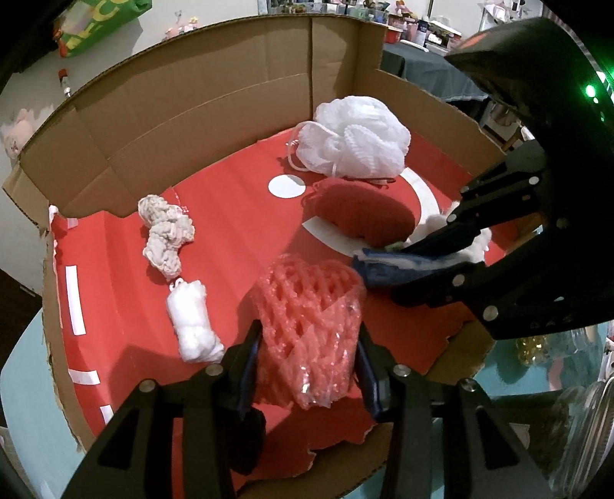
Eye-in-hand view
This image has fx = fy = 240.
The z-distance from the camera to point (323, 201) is 15.9 cm.
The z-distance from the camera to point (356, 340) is 9.2 cm.
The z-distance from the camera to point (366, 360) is 8.3 cm.
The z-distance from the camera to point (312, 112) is 22.7 cm.
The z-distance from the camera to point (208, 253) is 16.2 cm.
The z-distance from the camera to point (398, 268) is 14.0 cm.
